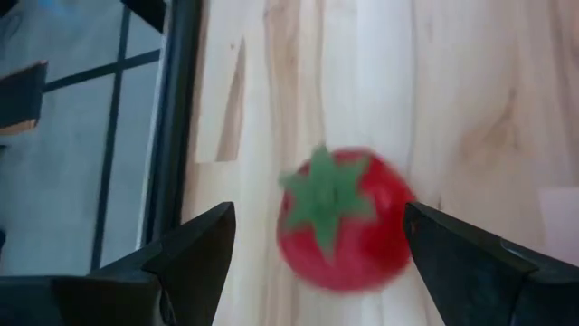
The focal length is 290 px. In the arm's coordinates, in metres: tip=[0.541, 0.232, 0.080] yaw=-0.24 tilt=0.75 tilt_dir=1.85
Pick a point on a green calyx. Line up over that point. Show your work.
Green calyx: pixel (327, 199)
Spot straight below the gripper: (330, 220)
Gap right in the picture: about -0.001 m
Gap up in the picture: about 0.009 m
Picture right, in the arm's axes = (cos(yaw), sin(yaw)) = (cos(-0.24), sin(-0.24)) = (0.971, -0.238)
Picture up, in the arm's axes = (-sin(yaw), cos(yaw)) = (0.238, 0.971)
Move = gap right * picture right + gap up * picture up = -0.001 * (0.971, -0.238) + 0.009 * (0.238, 0.971) = (0.001, 0.009) m
Goal = tip + move = (0.541, 0.232) + (0.001, 0.009) = (0.542, 0.241) m
Length of the move = sqrt(0.001^2 + 0.009^2) = 0.009 m
Already lined up (within 0.02 m)? 0.009 < 0.02, so yes
